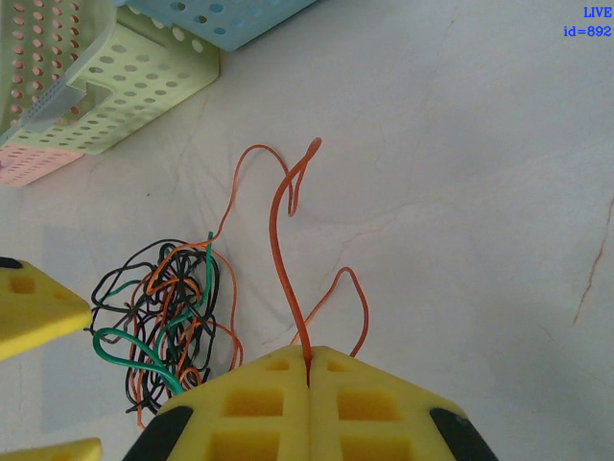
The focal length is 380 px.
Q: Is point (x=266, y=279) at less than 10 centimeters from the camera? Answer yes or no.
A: No.
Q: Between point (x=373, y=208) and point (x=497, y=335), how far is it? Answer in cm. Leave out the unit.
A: 7.9
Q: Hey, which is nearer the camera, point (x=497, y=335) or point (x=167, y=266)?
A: point (x=497, y=335)
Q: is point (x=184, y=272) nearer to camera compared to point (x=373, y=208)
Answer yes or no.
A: No.
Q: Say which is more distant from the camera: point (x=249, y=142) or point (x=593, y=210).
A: point (x=249, y=142)
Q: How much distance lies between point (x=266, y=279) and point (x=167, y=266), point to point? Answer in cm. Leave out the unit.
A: 7.9
